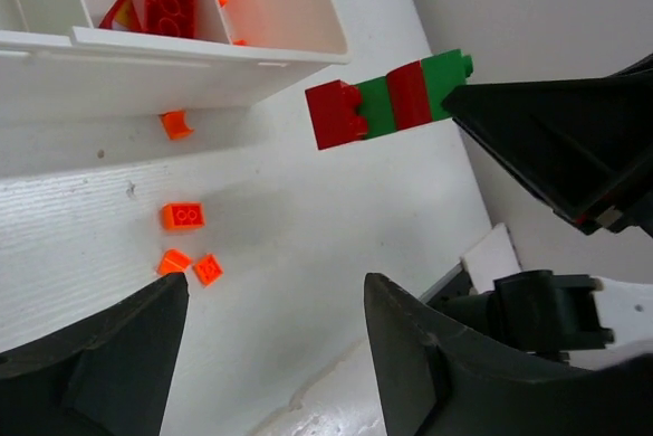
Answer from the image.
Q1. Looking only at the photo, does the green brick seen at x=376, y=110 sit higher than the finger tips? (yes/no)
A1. yes

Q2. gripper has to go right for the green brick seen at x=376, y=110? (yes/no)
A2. yes

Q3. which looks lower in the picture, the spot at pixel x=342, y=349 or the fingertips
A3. the spot at pixel x=342, y=349

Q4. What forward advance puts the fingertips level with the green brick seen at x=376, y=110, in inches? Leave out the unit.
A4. 4.7

